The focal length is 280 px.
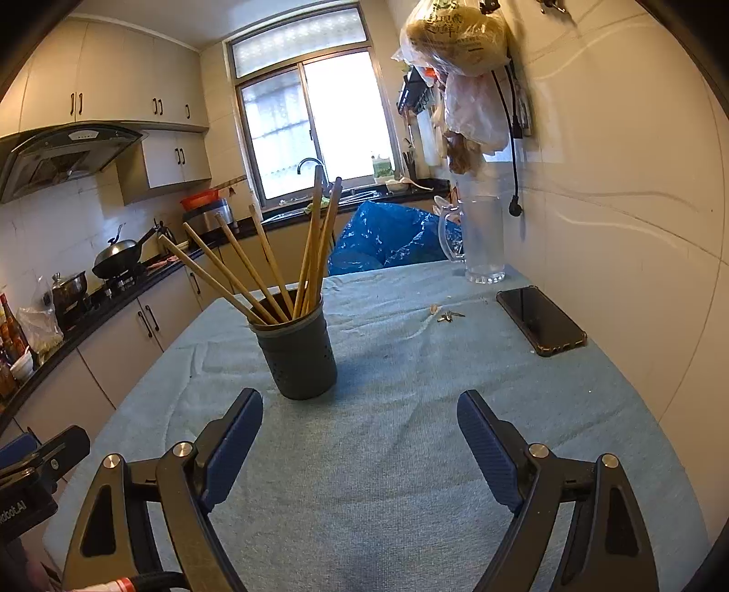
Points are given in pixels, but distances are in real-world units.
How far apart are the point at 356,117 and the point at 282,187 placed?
811 millimetres

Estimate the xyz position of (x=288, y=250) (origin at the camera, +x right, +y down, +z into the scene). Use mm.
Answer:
(-414, -376, 1571)

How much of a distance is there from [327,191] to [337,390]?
1.833 meters

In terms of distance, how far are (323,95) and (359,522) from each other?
7.722ft

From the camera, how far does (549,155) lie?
40.4 centimetres

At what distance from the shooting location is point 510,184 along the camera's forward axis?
0.637 metres

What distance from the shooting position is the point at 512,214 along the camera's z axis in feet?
2.018

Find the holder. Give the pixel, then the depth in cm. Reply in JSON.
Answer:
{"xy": [299, 353], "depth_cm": 26.8}

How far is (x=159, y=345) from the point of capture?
3.382 ft

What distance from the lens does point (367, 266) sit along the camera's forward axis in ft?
2.776

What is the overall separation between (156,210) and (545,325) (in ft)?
7.447

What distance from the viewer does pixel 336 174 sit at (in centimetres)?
192.6

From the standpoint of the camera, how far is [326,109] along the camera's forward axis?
5.545 feet

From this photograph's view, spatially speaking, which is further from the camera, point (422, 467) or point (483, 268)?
point (483, 268)

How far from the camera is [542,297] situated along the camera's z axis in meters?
0.364

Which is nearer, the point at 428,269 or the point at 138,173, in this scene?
the point at 428,269

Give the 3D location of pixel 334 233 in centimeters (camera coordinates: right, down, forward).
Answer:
(-13.8, -45.3, 151.1)

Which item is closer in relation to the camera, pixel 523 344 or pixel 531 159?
pixel 523 344
